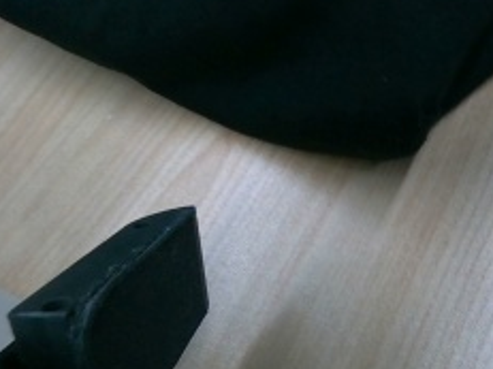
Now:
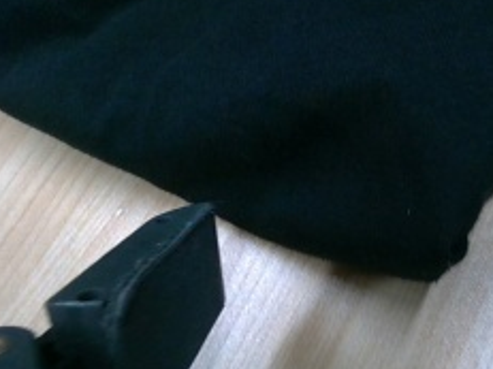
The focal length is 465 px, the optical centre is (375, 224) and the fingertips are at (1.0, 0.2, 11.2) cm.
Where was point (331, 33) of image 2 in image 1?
out of view
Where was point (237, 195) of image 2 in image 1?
[226, 89]
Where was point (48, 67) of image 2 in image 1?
out of view
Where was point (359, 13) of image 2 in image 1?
out of view
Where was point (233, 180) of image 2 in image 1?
[222, 78]
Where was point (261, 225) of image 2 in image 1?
[248, 123]
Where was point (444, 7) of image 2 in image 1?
out of view
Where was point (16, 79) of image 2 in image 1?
out of view
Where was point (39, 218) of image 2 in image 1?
[30, 123]
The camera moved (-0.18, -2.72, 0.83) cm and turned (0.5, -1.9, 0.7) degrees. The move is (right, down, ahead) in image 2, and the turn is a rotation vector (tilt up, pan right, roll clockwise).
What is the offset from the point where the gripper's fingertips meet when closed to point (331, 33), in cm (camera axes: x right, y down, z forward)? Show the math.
Same point in image 1: out of view, so can't triangulate
Depth by eye ≈ 11.8 cm
Right of the camera = (x − centre x) × depth / focal length = (331 − 375) × 11.8 / 465 = -1.1 cm
Down from the camera = (y − centre y) × depth / focal length = (33 − 224) × 11.8 / 465 = -4.8 cm
Offset = (right, down, depth) − fingertips = (-1.1, -4.8, 11.8) − (1.0, 0.2, 11.2) = (-2.1, -5.0, 0.6) cm
Between the fingers? no
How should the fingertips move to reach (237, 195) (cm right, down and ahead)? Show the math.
Same point in image 1: (226, 89)
Lens distortion: small
With the camera's turn undone = (226, 89) rotated by (-0.5, 1.9, -0.7) degrees = (242, 96)
Parallax in y = 96 − 195 = -99 px
Pixels from centre = 96 − 224 = -128 px
Depth = (focal length × move down − pixels from centre × move ahead) / parallax = (465 × (-2.72) − (-128) × 0.83) / (-99) = (-1264.8 − (-106.24)) / (-99) = -1158.56 / (-99) = 11.7 cm
Right of the camera = (x − centre x) × depth / focal length = (237 − 375) × 11.7 / 465 = -3.5 cm
Down from the camera = (y − centre y) × depth / focal length = (195 − 224) × 11.7 / 465 = -0.7 cm
Offset = (right, down, depth) − fingertips = (-3.5, -0.7, 11.7) − (1.0, 0.2, 11.2) = (-4.5, -0.9, 0.5) cm
Between the fingers? maybe
